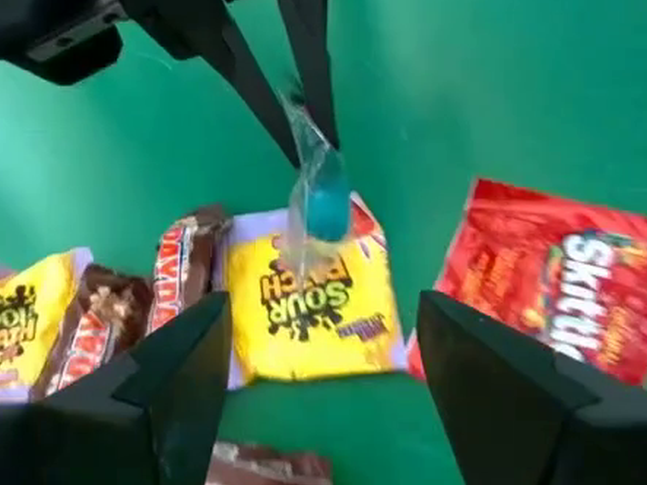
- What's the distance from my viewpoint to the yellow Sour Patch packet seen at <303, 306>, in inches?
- From the lens, the yellow Sour Patch packet seen at <303, 306> is about 7.8 in away.
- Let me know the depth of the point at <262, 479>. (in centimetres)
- The z-distance from the camera to the point at <262, 479> is 15.3 cm.
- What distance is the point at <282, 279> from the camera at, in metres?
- The range from the camera to the point at <282, 279> is 0.206 m.
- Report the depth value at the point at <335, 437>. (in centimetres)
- Looking through the camera, the point at <335, 437> is about 18.0 cm away.
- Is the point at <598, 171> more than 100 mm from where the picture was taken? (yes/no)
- Yes
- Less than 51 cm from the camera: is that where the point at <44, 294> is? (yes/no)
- Yes
